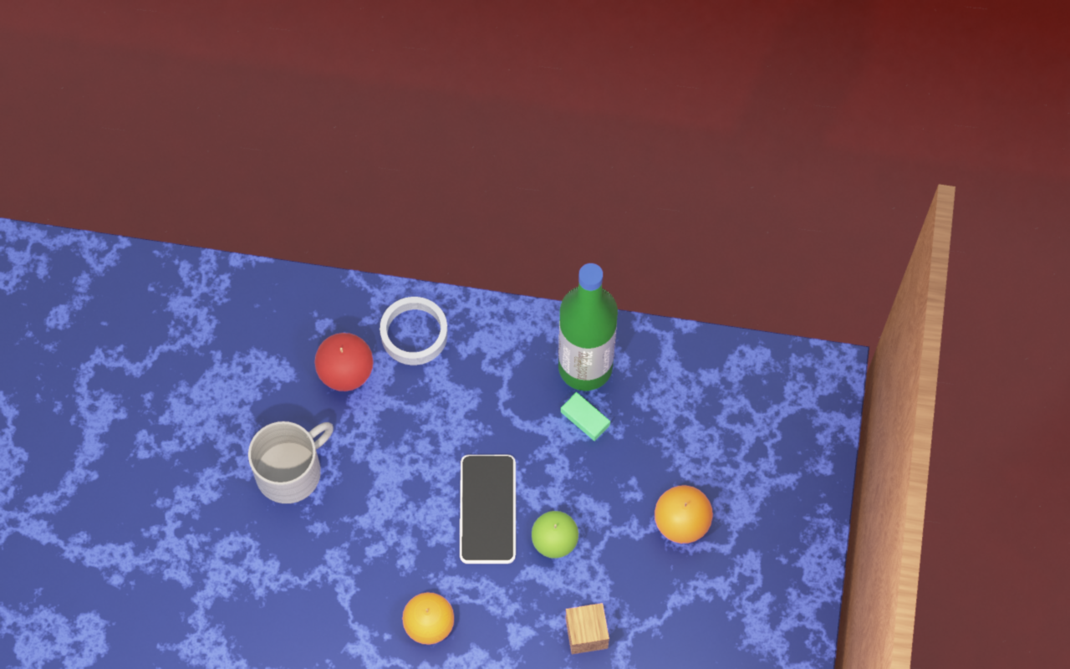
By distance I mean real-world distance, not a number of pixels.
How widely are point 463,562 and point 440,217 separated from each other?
3.888 ft

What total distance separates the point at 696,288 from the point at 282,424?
3.952 feet

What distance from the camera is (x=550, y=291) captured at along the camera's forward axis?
3850mm

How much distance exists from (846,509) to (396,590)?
0.61m

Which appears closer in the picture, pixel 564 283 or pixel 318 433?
pixel 318 433

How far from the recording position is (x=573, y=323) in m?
2.77

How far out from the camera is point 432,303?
297.1 centimetres

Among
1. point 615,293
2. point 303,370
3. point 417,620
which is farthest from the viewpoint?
point 615,293

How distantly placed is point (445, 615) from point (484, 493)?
19.3 cm

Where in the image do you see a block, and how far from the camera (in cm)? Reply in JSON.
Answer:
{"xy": [585, 416], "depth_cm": 290.9}

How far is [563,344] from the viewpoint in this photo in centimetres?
284.5

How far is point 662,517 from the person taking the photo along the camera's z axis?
2.81 metres

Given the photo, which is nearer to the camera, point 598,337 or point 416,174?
point 598,337

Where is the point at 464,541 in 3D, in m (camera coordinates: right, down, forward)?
(-0.095, 0.277, 2.850)

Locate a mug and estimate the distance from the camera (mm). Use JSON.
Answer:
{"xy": [287, 460], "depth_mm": 2900}

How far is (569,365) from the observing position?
9.449 feet

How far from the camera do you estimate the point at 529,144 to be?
3.97 metres

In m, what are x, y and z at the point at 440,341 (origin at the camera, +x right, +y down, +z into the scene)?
(-0.130, 0.010, 2.948)

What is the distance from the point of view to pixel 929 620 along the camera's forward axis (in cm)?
360.8
